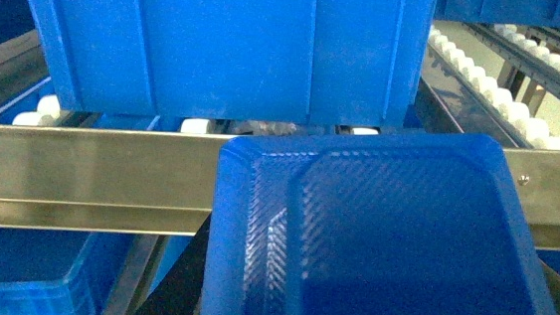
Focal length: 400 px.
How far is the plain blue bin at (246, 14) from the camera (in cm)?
30.2
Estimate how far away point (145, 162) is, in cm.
29.2
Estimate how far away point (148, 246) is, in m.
0.87
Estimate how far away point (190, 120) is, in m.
0.35
